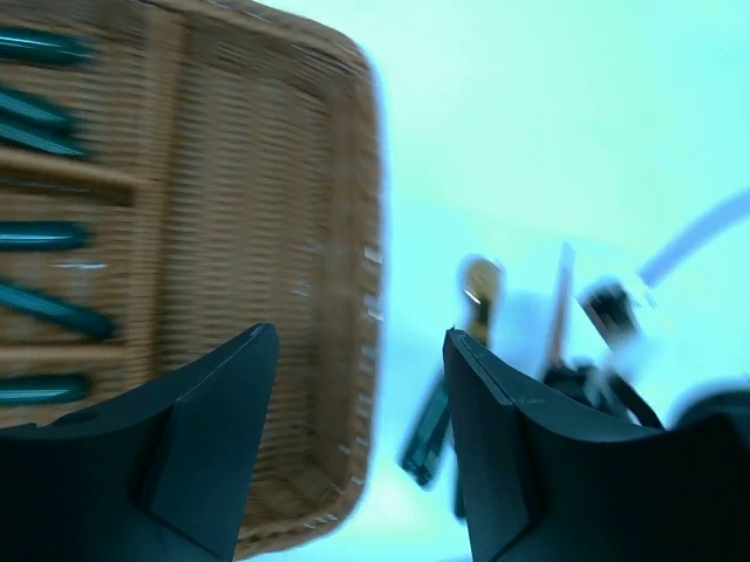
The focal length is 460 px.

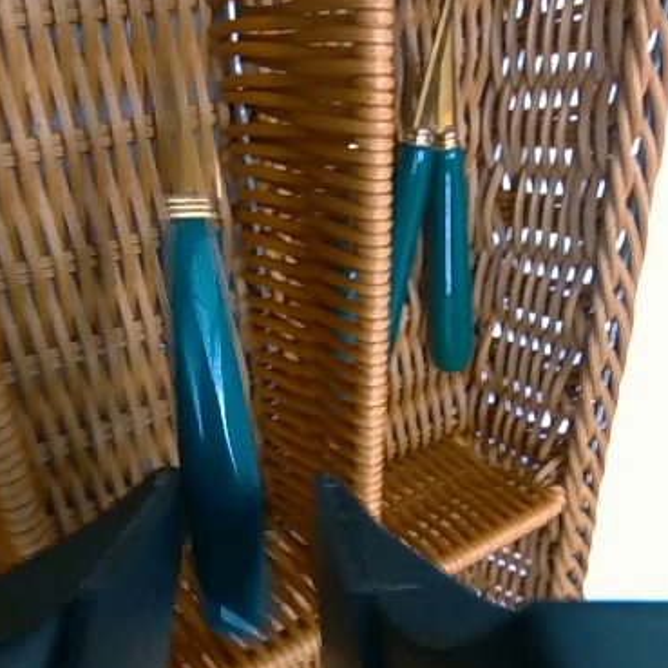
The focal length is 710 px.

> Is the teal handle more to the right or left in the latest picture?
Right
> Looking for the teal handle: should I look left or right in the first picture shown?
Left
